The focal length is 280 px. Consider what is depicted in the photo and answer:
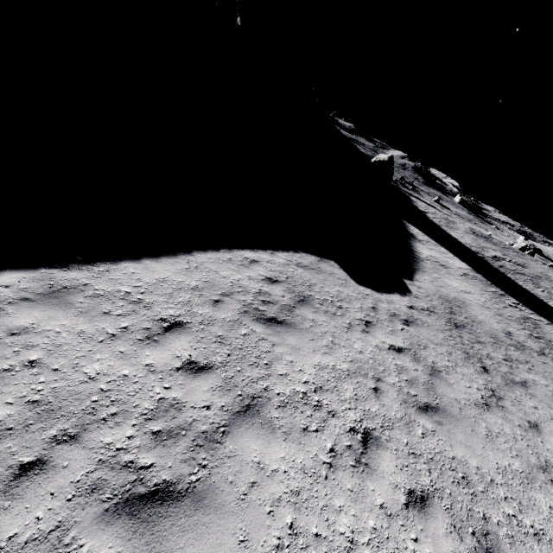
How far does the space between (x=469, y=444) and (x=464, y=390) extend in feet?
6.90

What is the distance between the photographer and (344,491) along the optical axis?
13.1 feet

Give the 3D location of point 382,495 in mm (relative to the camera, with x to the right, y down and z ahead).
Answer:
(1594, 3299, 4164)

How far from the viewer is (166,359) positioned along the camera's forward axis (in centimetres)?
476

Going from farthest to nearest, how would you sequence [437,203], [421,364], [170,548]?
[437,203], [421,364], [170,548]

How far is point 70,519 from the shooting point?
110 inches

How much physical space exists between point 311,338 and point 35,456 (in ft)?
17.0

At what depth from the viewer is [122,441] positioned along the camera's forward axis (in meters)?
3.51

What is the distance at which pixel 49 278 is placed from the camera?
535cm

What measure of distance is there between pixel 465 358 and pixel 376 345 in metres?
4.11

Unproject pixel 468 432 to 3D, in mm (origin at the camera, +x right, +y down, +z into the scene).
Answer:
(4310, 3497, 6199)

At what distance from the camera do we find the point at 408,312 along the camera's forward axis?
1080 centimetres

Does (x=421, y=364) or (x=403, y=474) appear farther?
(x=421, y=364)

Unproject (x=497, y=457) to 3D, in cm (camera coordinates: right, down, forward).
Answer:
(470, 386, 589)

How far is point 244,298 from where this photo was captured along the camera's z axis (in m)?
7.13

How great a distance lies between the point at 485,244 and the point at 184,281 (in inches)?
1324

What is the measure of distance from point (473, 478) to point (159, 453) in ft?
18.4

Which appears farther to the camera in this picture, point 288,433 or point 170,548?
point 288,433

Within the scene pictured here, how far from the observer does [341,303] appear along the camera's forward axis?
9055mm

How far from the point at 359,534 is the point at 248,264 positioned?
6.65 m

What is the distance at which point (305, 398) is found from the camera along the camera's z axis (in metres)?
5.18

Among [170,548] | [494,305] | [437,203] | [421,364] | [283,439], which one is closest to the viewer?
[170,548]

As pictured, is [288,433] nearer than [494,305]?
Yes
